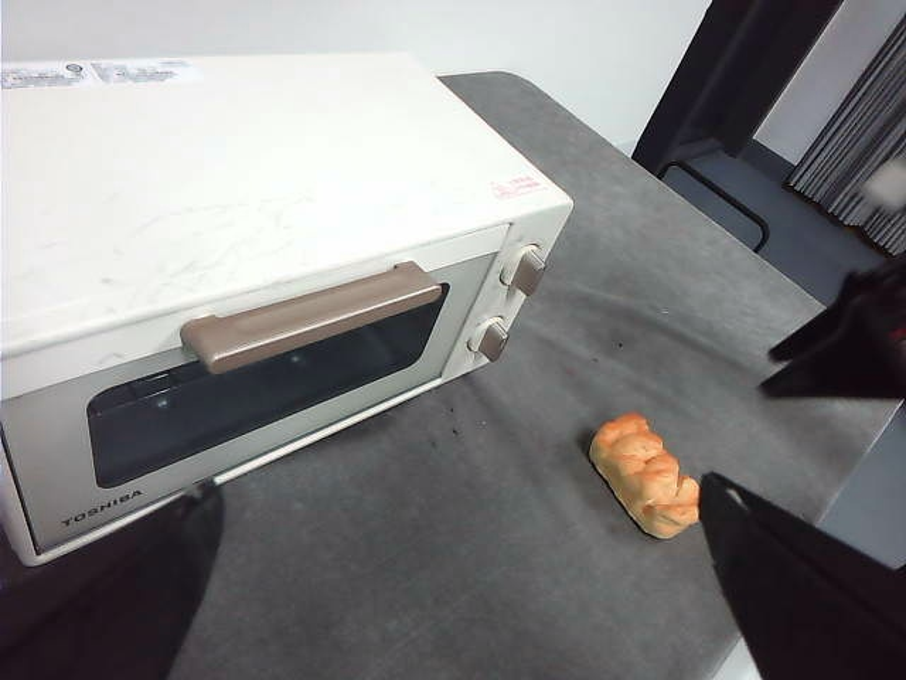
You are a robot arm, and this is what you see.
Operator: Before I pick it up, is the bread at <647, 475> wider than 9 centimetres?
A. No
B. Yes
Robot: A
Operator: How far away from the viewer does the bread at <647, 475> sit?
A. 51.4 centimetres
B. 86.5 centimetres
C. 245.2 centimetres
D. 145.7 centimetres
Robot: A
